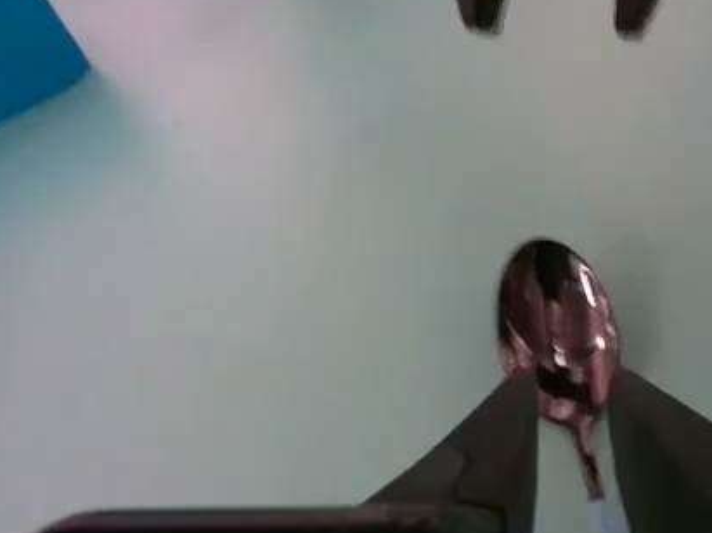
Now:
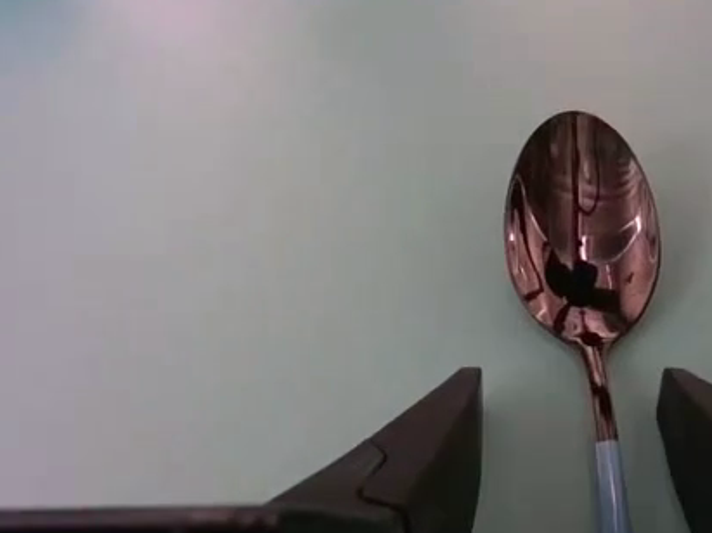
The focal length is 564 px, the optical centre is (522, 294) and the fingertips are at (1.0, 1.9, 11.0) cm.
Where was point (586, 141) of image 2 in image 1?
[554, 267]
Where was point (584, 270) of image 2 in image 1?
[562, 372]
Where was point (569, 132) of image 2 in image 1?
[539, 260]
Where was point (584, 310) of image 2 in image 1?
[562, 401]
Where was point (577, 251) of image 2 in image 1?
[553, 358]
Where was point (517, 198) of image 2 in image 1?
[502, 321]
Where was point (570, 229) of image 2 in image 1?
[547, 341]
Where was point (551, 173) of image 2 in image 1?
[528, 297]
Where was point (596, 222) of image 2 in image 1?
[567, 333]
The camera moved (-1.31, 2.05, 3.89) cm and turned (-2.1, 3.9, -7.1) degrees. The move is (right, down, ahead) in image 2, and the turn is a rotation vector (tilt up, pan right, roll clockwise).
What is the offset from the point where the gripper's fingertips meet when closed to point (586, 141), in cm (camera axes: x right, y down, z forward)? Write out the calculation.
Same point in image 1: (554, 267)
Lens distortion: small
Corrected for the turn = (554, 267) rotated by (2.1, -3.9, 7.1) degrees = (520, 248)
Shift in y = 248 - 141 = 107 px
Pixels from centre = 248 - 294 = -46 px
Depth = (focal length · move down - pixels from centre · move ahead) / shift = (564 · 2.05 - (-46) · 3.89) / 107 = (1156.2 - (-178.94)) / 107 = 1335.14 / 107 = 12.5 cm
Right of the camera = (x - centre x) · depth / focal length = (586 - 522) · 12.5 / 564 = 1.4 cm
Down from the camera = (y - centre y) · depth / focal length = (141 - 294) · 12.5 / 564 = -3.4 cm
From the fingertips = (right, down, depth) - fingertips = (1.4, -3.4, 12.5) - (1.0, 1.9, 11.0) = (0.4, -5.3, 1.5) cm
If I closed now, would that point be between the fingertips? no
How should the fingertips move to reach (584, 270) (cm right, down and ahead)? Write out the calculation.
Same point in image 1: (562, 372)
Lens distortion: small
Corrected for the turn = (562, 372) rotated by (2.1, -3.9, 7.1) degrees = (515, 353)
Shift in y = 353 - 270 = 83 px
Pixels from centre = 353 - 294 = 59 px
Depth = (focal length · move down - pixels from centre · move ahead) / shift = (564 · 2.05 - 59 · 3.89) / 83 = (1156.2 - 229.51) / 83 = 926.69 / 83 = 11.2 cm
Right of the camera = (x - centre x) · depth / focal length = (584 - 522) · 11.2 / 564 = 1.2 cm
Down from the camera = (y - centre y) · depth / focal length = (270 - 294) · 11.2 / 564 = -0.5 cm
From the fingertips = (right, down, depth) - fingertips = (1.2, -0.5, 11.2) - (1.0, 1.9, 11.0) = (0.2, -2.4, 0.2) cm
If I closed now, would that point be between the fingertips? no
